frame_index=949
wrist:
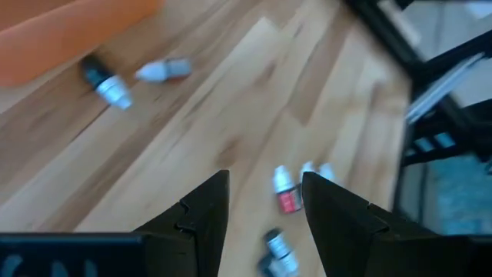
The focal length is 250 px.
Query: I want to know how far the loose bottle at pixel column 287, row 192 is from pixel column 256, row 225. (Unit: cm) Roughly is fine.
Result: 5
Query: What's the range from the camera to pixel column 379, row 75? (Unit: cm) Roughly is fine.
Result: 47
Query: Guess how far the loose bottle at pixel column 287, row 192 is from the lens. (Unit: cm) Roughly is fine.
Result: 26
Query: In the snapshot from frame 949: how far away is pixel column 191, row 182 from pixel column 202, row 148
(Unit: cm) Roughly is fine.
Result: 3
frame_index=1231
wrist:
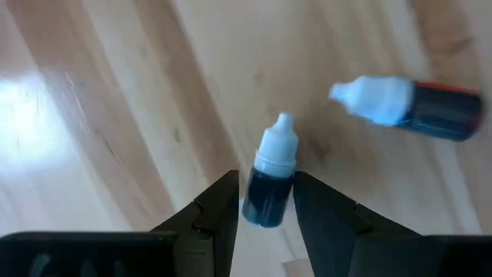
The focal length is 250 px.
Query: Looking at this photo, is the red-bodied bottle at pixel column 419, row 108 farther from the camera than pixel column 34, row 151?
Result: nope
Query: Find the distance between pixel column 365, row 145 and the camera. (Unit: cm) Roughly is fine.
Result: 11
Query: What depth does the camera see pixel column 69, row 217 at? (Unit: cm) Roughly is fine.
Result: 15
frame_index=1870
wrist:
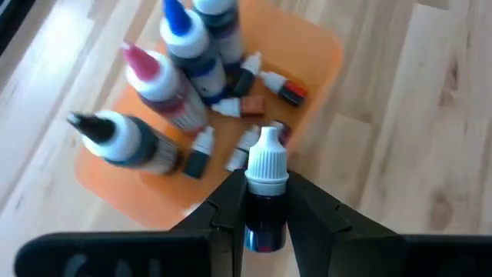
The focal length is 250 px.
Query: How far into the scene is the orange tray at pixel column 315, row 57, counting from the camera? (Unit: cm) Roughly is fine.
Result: 25
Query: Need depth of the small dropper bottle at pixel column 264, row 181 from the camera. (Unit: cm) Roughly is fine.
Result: 9
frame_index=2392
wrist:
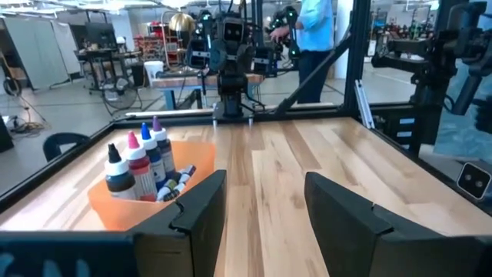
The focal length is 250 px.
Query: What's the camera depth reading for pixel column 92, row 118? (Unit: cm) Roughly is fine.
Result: 347
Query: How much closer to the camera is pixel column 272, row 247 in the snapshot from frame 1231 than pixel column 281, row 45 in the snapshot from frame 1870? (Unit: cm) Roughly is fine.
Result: 13
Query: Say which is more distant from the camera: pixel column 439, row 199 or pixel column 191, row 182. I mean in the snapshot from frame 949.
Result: pixel column 439, row 199
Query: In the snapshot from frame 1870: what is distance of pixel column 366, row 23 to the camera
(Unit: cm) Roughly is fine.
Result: 26
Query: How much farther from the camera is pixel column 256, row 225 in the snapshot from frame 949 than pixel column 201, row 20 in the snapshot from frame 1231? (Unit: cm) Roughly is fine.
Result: 13
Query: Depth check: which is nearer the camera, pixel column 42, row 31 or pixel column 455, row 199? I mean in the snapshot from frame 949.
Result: pixel column 42, row 31
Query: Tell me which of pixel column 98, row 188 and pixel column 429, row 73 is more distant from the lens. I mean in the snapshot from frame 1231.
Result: pixel column 98, row 188
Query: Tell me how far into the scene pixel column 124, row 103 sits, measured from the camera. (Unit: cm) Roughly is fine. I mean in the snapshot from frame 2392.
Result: 406
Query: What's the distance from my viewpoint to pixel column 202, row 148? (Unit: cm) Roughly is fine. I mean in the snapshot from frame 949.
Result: 24
